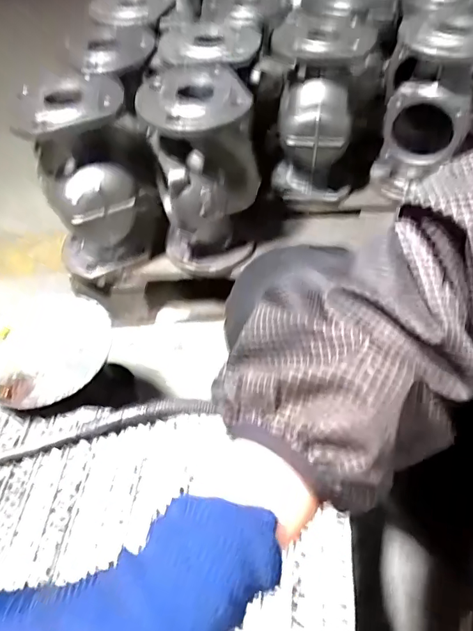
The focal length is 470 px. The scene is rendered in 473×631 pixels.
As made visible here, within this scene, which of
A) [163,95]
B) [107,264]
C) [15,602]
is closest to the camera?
[15,602]

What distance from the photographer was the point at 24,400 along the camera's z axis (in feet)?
1.765

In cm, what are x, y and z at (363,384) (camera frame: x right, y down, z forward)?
(4.9, 2.7, 18.3)

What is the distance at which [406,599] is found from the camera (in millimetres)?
595

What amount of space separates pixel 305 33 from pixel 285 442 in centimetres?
75.3

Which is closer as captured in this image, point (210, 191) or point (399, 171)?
point (210, 191)

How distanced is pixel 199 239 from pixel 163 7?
0.466 meters

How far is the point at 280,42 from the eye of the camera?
2.451 ft

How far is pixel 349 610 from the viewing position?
1.392ft

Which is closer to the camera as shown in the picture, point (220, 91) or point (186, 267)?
point (220, 91)

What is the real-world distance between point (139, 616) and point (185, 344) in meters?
0.730

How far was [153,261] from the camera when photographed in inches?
32.63

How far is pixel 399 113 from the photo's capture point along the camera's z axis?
0.814 meters

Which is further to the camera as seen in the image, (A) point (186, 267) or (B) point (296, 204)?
(B) point (296, 204)

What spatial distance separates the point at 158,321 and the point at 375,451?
0.754 m

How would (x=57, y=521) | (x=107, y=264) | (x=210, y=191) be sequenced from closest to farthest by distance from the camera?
(x=57, y=521)
(x=210, y=191)
(x=107, y=264)

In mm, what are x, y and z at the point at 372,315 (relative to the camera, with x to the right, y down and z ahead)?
(63, 0, 218)

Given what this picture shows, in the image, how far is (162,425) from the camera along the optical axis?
0.558 m

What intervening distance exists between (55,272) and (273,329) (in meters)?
0.877

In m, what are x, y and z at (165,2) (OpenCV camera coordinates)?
(-0.134, -0.585, 0.880)

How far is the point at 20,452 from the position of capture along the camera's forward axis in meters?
0.540

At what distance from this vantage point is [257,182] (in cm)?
74.5

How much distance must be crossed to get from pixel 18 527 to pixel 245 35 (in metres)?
0.747
